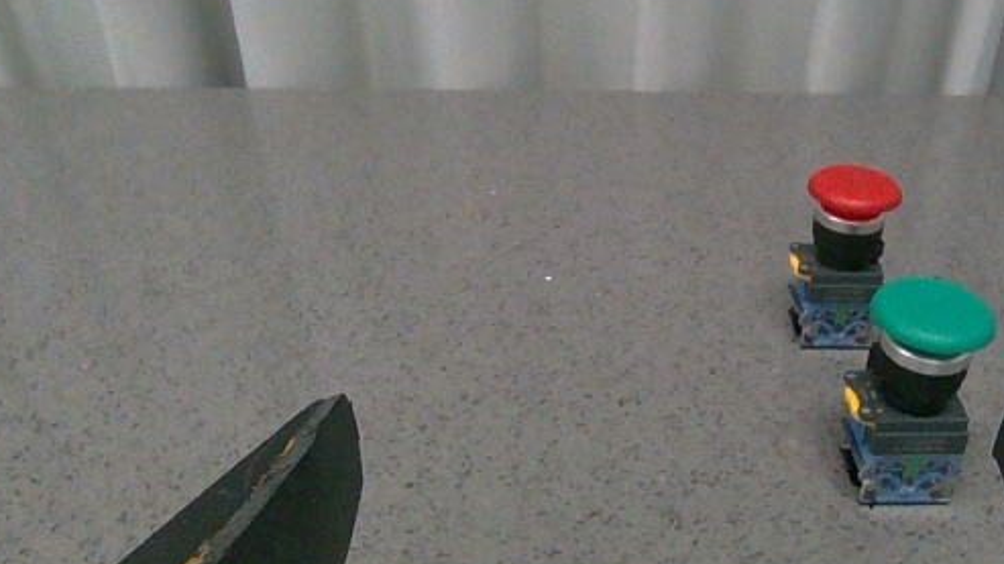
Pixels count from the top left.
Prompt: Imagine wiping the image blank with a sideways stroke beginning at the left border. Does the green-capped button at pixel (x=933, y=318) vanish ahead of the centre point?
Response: no

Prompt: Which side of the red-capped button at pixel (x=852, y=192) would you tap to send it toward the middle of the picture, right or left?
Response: right

